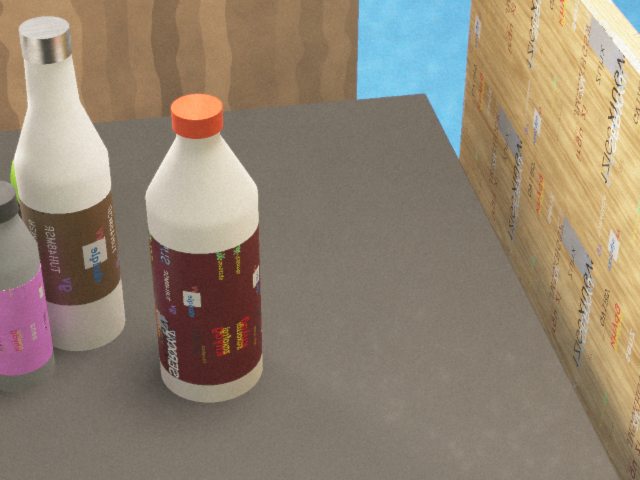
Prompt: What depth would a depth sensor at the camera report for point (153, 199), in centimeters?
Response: 80.0 cm.

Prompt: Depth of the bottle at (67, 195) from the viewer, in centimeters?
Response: 83.7 cm.

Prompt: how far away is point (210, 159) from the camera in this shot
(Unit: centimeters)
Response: 78.3 cm.

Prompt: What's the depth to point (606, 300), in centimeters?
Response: 92.0 cm.

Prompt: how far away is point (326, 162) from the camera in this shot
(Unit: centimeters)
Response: 110.8 cm.

